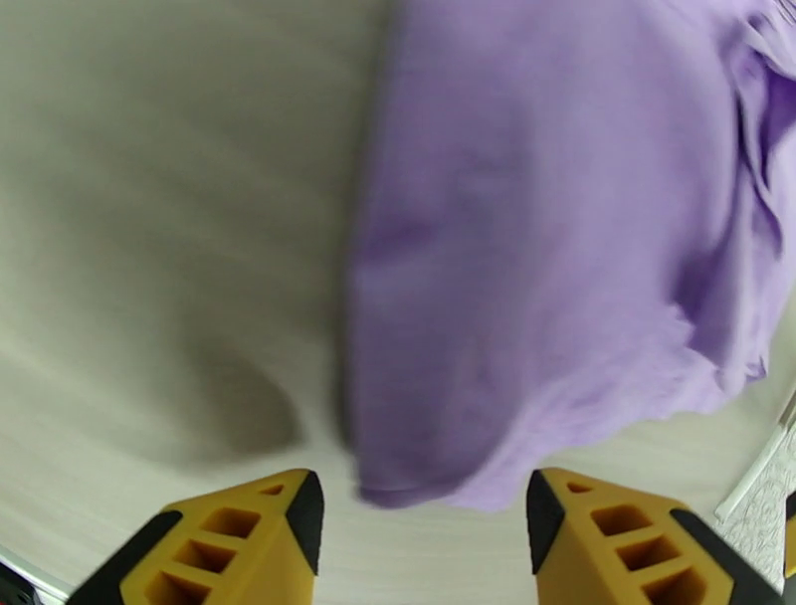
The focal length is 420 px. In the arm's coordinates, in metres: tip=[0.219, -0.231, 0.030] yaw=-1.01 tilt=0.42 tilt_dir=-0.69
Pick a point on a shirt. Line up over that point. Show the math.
Shirt: pixel (557, 239)
Going straight down, the gripper lands at: (404, 475)
Error right in the image ~ 0.046 m
Error up in the image ~ 0.055 m
Image right, in the arm's axes = (cos(yaw), sin(yaw)) = (cos(-1.01), sin(-1.01)) = (0.532, -0.847)
Image up, in the arm's axes = (-sin(yaw), cos(yaw)) = (0.847, 0.532)
Move = error right * image right + error up * image up = 0.046 * (0.532, -0.847) + 0.055 * (0.847, 0.532) = (0.071, -0.010) m
New position = tip + move = (0.219, -0.231) + (0.071, -0.010) = (0.290, -0.241) m
Length of the move = sqrt(0.071**2 + (-0.010)**2) = 0.072 m
Already lined up (within 0.02 m)? 0.072 >= 0.02, so no
